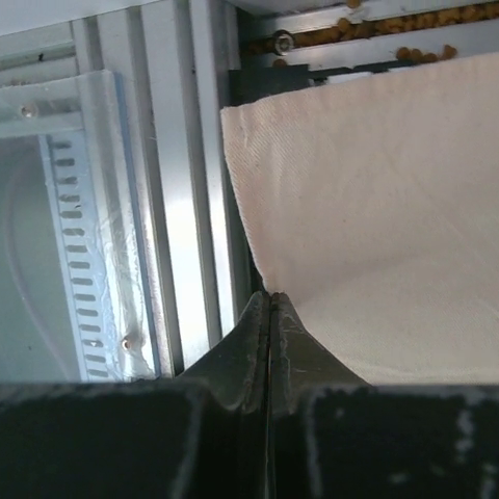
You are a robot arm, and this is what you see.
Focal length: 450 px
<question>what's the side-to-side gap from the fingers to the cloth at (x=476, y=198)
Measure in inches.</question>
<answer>Right: 3.5 inches.</answer>
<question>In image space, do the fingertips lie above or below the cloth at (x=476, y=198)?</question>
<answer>Below.</answer>
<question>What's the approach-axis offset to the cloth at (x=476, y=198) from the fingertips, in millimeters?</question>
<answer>57 millimeters.</answer>
